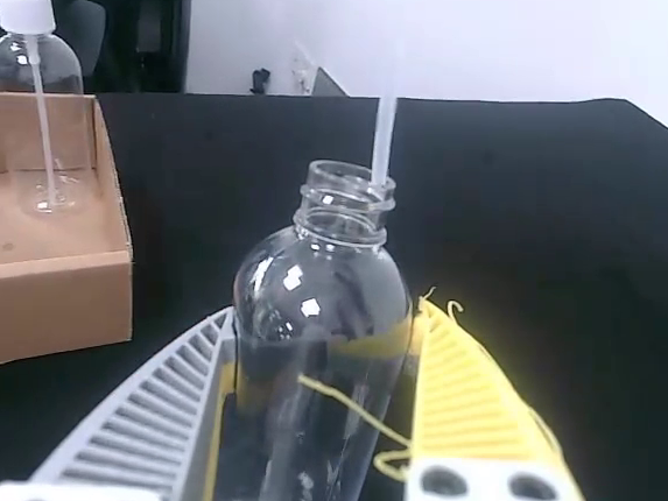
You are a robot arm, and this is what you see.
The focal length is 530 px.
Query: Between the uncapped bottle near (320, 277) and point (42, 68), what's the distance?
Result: 21.0 centimeters
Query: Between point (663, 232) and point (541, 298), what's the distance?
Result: 18.3 centimeters
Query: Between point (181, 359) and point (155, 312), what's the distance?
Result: 17.6 centimeters
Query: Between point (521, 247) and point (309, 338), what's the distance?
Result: 31.6 centimeters
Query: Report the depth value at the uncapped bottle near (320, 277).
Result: 11.4 centimeters
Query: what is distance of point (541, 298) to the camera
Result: 35.4 centimeters
